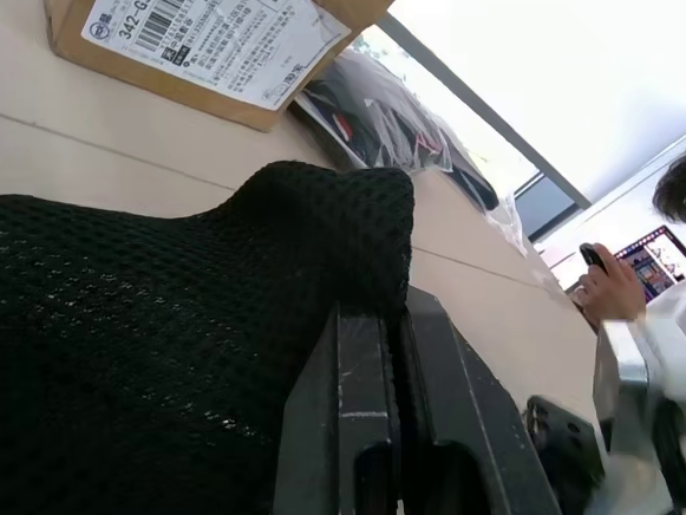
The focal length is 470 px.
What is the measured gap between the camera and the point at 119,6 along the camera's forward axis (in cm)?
20.5

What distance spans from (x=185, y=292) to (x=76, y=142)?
0.115 metres

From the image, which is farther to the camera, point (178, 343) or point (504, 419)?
point (178, 343)

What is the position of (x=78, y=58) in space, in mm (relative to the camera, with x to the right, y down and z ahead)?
(-123, -93, 213)

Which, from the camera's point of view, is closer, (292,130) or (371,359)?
(371,359)

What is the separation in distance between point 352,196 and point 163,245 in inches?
2.10

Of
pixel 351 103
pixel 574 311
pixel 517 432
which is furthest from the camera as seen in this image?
pixel 574 311

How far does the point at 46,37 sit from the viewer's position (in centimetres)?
20.9

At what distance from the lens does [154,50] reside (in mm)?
228

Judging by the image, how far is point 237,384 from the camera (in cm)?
9.0

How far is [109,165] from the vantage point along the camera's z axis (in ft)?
0.611

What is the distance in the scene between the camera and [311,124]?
0.362 meters

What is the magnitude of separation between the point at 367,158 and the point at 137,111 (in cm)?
16.3

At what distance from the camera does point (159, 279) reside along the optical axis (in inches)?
4.24

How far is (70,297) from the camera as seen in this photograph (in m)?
0.095

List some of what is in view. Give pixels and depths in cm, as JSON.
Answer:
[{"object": "phone", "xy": [594, 258], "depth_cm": 84.0}]

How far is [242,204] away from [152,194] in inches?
2.74

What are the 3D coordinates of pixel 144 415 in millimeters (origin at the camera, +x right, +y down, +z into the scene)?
(-38, 30, 87)
